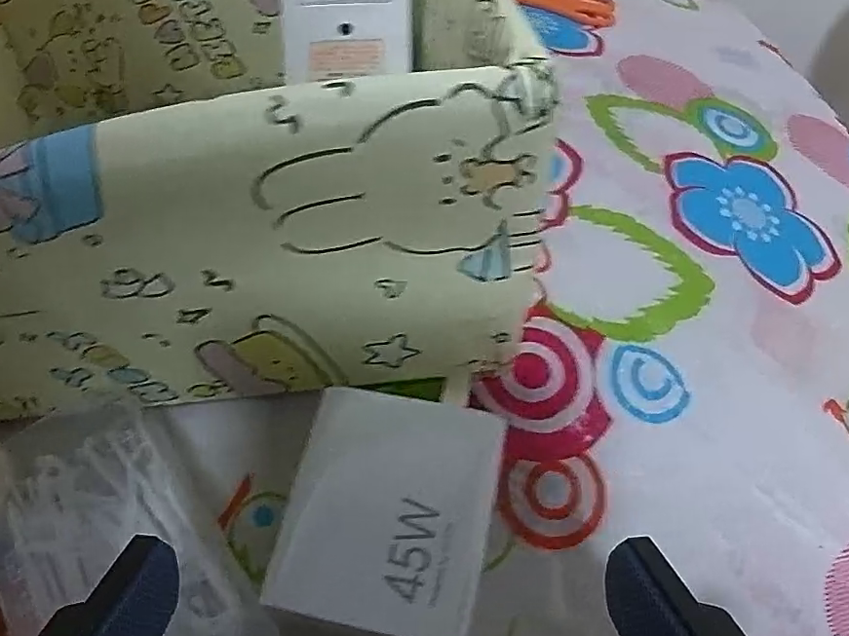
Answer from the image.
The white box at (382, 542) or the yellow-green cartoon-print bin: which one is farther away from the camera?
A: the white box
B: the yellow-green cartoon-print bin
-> A
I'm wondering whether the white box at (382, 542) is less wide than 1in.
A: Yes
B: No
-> B
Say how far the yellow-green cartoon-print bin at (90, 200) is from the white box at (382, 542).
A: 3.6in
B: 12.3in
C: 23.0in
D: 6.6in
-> A
